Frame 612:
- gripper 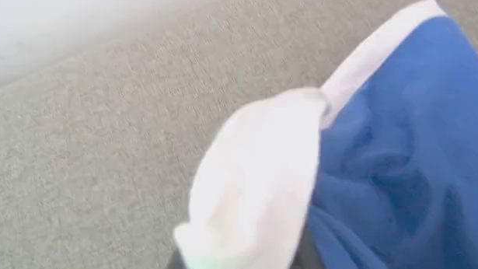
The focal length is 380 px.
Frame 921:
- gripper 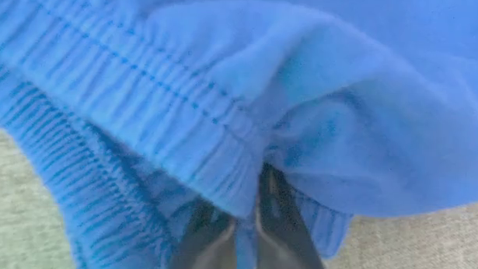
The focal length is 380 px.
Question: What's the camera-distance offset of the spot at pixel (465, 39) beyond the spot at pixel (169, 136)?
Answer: 4.6 cm

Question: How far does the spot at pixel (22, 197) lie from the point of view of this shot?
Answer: 9.8 cm

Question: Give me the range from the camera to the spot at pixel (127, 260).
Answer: 9.1 cm

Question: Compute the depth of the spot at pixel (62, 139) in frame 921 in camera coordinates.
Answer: 9.0 cm

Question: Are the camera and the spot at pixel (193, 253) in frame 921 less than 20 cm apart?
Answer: yes

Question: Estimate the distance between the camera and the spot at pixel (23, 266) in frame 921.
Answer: 9.6 cm

